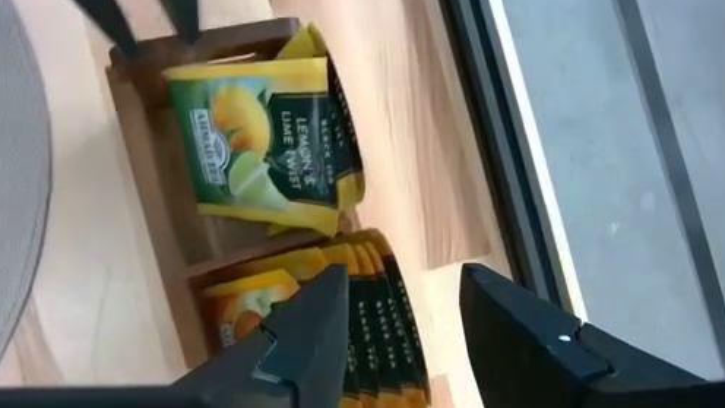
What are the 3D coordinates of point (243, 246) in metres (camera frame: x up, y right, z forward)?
(-0.019, -0.054, 0.217)

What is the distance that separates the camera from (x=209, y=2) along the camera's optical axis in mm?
241

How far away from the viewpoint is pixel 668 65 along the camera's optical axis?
1.430 meters

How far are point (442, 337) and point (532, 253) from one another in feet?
0.216

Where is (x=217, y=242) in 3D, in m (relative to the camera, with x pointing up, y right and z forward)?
(-0.018, -0.068, 0.224)

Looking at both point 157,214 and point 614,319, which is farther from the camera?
point 614,319

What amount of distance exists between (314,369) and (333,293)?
0.074ft

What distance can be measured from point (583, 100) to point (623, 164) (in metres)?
0.216

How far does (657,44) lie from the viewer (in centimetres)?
142.8

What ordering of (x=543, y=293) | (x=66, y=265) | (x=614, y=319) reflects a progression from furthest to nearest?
(x=614, y=319)
(x=543, y=293)
(x=66, y=265)

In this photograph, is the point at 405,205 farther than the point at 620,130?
No

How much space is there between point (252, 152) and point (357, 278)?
2.58 inches

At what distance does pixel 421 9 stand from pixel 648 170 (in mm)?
1345

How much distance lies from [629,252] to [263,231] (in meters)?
1.346

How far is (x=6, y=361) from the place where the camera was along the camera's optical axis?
0.200 metres

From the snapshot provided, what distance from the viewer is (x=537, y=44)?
130.1 cm

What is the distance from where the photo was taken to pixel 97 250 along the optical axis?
21.4cm

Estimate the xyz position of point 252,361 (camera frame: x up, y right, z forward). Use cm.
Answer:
(-2.1, -1.5, 6.3)

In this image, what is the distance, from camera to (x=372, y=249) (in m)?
0.167

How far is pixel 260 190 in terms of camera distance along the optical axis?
0.194 metres

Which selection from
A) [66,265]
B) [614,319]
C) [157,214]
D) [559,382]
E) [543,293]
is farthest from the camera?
[614,319]

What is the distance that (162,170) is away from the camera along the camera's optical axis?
18.4 centimetres

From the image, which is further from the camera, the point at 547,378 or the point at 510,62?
the point at 510,62
